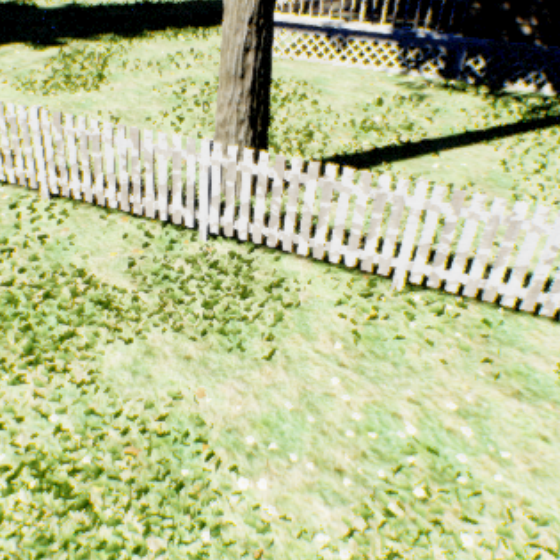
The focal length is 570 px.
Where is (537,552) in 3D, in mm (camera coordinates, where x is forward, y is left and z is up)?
(4511, -1800, -1921)

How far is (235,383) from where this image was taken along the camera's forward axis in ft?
17.9

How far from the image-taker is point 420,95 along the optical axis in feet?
43.6

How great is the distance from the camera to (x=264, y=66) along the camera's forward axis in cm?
747

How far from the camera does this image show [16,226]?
7.15 meters

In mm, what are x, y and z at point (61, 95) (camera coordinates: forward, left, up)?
(11572, 4761, 4026)

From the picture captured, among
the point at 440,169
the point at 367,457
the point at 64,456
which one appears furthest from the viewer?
the point at 440,169

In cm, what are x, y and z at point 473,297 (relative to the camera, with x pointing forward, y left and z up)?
(699, -219, -17)

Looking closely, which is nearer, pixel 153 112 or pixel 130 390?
pixel 130 390

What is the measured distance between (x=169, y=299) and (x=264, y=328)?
1.12m

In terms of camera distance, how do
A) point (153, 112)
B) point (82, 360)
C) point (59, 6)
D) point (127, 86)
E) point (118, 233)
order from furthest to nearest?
point (59, 6)
point (127, 86)
point (153, 112)
point (118, 233)
point (82, 360)

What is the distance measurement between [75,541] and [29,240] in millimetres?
4196

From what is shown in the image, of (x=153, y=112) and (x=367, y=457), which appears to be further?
(x=153, y=112)

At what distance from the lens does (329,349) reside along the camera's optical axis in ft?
19.6

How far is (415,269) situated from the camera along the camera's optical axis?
672cm

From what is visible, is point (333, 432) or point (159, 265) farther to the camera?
point (159, 265)

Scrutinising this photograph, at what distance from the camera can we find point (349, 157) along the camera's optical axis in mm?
10031

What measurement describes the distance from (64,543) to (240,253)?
13.4 ft

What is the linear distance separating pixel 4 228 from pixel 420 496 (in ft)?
19.1

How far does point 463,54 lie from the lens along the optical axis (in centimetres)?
1396

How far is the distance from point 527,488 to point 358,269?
3061 millimetres

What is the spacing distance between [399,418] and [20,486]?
3236 mm

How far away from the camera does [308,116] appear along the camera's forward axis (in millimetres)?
11586
